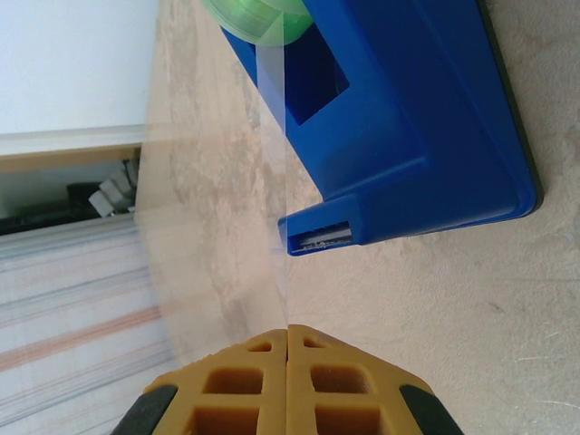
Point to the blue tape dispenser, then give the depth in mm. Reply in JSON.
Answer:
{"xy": [408, 118], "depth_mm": 93}

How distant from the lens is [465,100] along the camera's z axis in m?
0.100

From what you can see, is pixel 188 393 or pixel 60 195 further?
pixel 60 195

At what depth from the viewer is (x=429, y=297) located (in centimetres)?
15.8

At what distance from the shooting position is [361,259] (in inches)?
7.58

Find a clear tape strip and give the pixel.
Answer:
(276,136)

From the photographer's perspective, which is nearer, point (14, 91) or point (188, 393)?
point (188, 393)

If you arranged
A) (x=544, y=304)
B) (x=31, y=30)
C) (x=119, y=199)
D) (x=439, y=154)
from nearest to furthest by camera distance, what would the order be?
(x=439, y=154) < (x=544, y=304) < (x=31, y=30) < (x=119, y=199)

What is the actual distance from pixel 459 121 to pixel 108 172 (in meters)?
3.827

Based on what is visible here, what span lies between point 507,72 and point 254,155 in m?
0.188

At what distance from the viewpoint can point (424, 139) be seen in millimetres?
94

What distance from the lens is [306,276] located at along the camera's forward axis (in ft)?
0.803

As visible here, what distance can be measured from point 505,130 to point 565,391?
0.089m

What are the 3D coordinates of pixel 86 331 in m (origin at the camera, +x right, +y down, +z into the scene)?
(-0.463, 0.267, 0.815)

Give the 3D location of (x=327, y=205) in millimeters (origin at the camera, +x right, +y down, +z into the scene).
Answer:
(10, -3, 95)

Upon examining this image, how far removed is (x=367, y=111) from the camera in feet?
0.326

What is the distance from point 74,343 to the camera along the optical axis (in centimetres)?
79.7

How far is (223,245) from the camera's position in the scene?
376 millimetres

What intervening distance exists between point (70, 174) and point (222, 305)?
11.599ft
